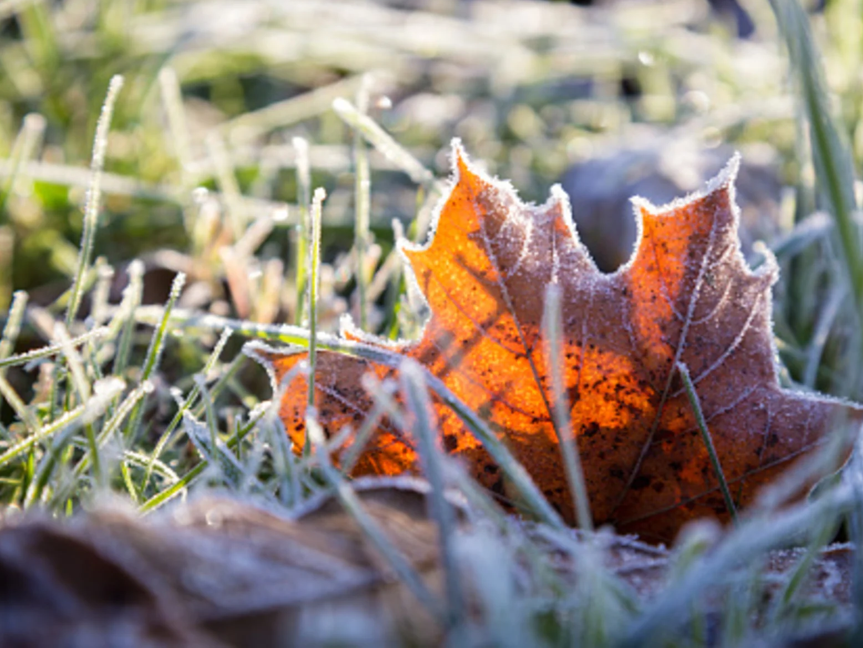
How long is the brown leaf fragment located at (597, 354), measured along its longest visible side? Answer in meters.
Around 0.101 m
I'd like the distance from the camera to the blade of grass located at (393, 362). Answer in meters.
Around 0.218 m
